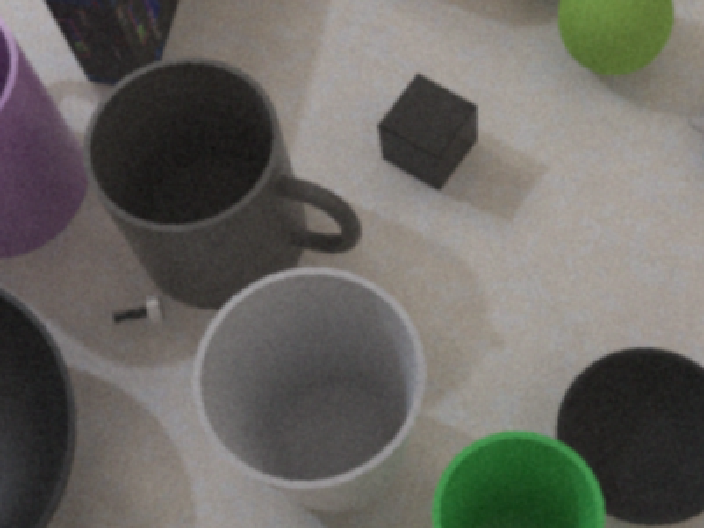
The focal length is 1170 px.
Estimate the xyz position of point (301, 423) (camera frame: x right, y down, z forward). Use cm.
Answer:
(-2.4, 7.7, 56.4)

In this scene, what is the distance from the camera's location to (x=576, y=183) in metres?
0.61

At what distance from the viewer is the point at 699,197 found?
1.958 ft

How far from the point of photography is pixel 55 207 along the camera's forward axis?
606 millimetres

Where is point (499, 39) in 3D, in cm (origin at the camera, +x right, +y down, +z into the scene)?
(8.1, -12.3, 64.6)

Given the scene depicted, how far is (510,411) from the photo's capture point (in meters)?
0.56

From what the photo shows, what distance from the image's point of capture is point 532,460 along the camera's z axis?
1.543ft

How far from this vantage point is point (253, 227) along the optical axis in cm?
53.4

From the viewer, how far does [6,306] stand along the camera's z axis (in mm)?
558

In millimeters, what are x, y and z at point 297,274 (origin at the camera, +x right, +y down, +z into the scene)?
(-22, 4, 480)

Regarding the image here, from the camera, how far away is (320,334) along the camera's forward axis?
52.3cm

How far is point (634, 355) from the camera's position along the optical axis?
1.759 feet
